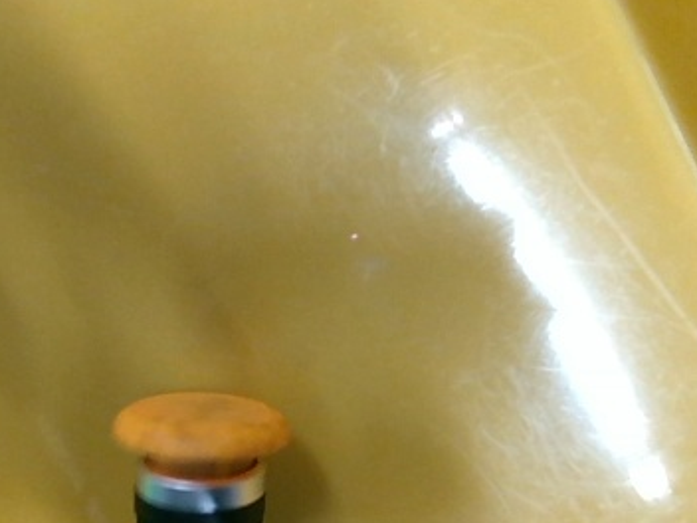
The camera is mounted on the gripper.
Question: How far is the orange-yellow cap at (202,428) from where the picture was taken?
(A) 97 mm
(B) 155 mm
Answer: (B)

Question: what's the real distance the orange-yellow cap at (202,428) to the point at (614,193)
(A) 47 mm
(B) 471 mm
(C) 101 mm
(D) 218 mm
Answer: (C)

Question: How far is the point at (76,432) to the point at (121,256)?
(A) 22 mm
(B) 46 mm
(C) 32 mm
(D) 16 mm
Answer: (B)

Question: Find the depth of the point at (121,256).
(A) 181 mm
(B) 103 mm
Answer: (A)

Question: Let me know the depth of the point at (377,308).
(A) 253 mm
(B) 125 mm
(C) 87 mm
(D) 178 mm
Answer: (D)

